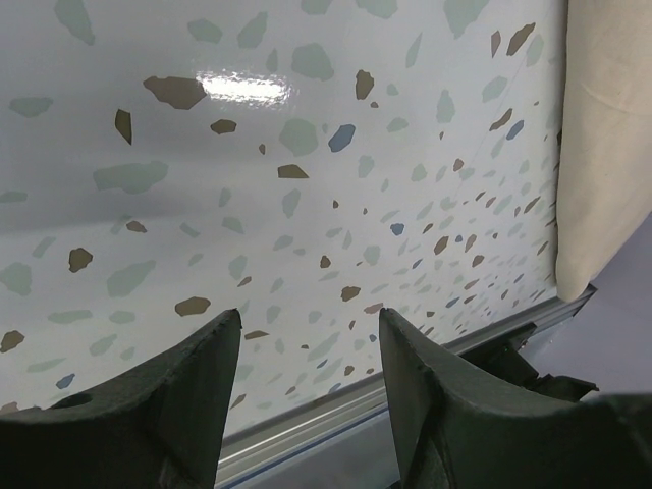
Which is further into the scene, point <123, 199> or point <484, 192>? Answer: Point <484, 192>
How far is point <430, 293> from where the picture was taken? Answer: 0.363m
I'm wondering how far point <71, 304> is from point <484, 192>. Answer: 0.270m
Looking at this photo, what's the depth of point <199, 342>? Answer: 0.107m
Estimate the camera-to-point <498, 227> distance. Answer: 0.352m
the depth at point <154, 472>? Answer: 0.073m
